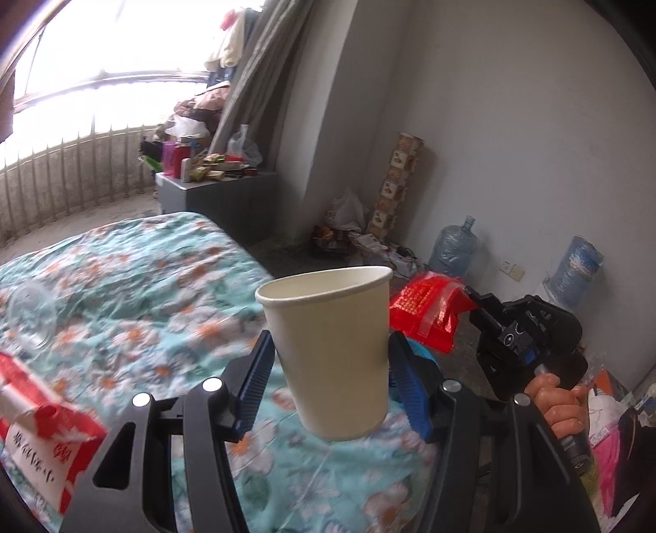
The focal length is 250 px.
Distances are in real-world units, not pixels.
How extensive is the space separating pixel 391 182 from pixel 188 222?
1.270 m

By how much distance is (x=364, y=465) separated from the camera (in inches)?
7.39

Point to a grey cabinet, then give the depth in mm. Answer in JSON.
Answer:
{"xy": [220, 192], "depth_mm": 1002}

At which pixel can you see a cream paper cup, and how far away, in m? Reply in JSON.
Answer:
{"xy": [328, 348], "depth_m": 0.093}

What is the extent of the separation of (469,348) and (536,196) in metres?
1.028

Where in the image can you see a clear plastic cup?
[30,314]

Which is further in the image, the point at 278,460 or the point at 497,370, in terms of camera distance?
the point at 497,370

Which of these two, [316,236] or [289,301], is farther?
[316,236]

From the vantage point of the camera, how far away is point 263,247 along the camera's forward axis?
138.0 cm

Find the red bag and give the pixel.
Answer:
(425,312)

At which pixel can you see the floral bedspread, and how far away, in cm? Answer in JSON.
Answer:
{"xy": [135, 296], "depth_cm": 26.2}

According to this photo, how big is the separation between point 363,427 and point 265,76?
1.538 meters

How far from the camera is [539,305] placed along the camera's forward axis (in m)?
0.184

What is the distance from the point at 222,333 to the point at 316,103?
1.288 metres

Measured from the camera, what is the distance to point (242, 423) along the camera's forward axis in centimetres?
6.4

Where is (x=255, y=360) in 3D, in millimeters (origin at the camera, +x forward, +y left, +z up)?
(92, 28, -33)

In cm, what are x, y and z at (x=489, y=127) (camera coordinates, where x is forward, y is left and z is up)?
(110.7, -99.2, 91.1)

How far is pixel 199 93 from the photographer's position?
126.2cm

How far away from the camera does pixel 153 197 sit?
5.444 feet

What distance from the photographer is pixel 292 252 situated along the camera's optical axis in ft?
4.607

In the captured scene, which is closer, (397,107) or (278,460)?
(278,460)

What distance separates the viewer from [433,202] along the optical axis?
150.3 centimetres
